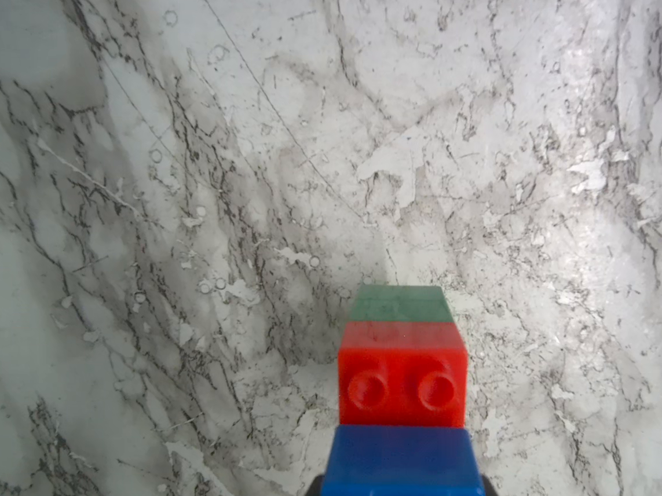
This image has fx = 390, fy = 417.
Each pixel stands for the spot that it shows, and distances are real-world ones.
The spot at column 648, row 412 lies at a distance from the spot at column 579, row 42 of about 172 mm.
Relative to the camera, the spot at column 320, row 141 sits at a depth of 174 mm.
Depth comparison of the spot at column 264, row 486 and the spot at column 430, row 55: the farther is the spot at column 264, row 486.
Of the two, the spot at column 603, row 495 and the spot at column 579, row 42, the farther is the spot at column 603, row 495.
